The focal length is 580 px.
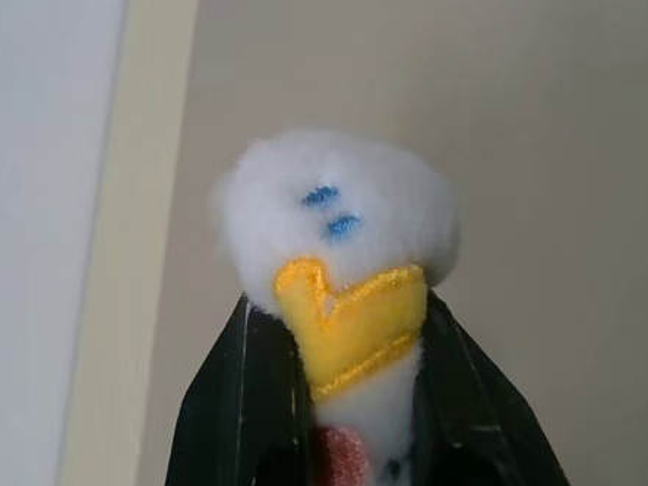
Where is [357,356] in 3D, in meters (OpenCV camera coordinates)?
(0.004, 0.013, 0.066)

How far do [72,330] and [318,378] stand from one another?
0.526 metres

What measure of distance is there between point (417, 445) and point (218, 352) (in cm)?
2.5

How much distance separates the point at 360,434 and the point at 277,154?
3.7 cm

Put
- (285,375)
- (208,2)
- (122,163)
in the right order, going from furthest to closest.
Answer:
(122,163), (208,2), (285,375)

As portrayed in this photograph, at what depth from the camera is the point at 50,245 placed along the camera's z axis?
0.528 meters

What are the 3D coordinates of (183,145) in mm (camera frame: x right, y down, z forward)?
(-97, -67, 393)

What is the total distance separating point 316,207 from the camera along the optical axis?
71mm

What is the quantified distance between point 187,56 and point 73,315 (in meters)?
0.277

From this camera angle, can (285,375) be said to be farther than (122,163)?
No

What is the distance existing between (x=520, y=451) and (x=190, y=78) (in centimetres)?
38.4

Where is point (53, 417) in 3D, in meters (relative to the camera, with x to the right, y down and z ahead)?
(-0.253, 0.164, 0.522)

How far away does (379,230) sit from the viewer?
69 millimetres

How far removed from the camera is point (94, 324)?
50.2 centimetres

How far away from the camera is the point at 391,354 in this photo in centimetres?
6.7

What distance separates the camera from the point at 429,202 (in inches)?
2.95

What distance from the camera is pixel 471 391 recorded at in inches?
2.56

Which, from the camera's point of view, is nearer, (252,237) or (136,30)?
(252,237)

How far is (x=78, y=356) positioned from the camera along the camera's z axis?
1.736 ft

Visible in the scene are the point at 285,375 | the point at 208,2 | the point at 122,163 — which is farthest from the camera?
the point at 122,163

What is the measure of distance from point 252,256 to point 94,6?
57.2 centimetres

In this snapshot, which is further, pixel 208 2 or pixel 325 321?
pixel 208 2

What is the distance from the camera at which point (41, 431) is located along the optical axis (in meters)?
0.515
